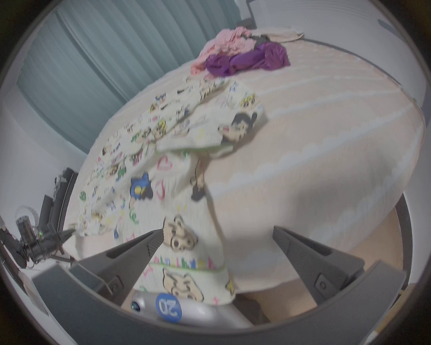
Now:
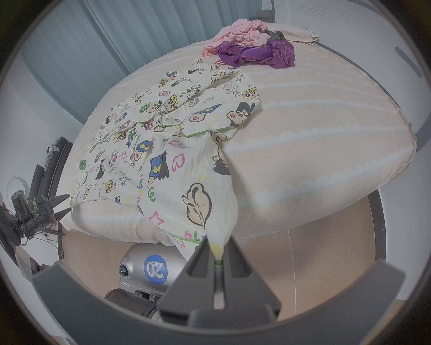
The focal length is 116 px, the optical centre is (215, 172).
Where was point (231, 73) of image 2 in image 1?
[222, 83]
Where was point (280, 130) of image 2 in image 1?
[298, 144]
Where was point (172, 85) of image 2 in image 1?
[162, 108]
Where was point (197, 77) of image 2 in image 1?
[187, 96]
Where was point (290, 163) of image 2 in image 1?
[322, 190]
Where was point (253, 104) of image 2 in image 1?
[254, 113]
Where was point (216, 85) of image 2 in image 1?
[207, 100]
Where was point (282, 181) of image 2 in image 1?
[316, 221]
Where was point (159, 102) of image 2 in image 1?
[148, 130]
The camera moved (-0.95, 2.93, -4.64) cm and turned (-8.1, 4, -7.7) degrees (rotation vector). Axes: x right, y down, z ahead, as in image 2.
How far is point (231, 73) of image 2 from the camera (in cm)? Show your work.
In image 1: (222, 83)
Lens distortion: too large to triangulate
Depth ≈ 21.3 cm
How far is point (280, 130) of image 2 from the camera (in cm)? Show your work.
In image 1: (298, 144)
Lens distortion: too large to triangulate
Depth ≈ 16.0 cm
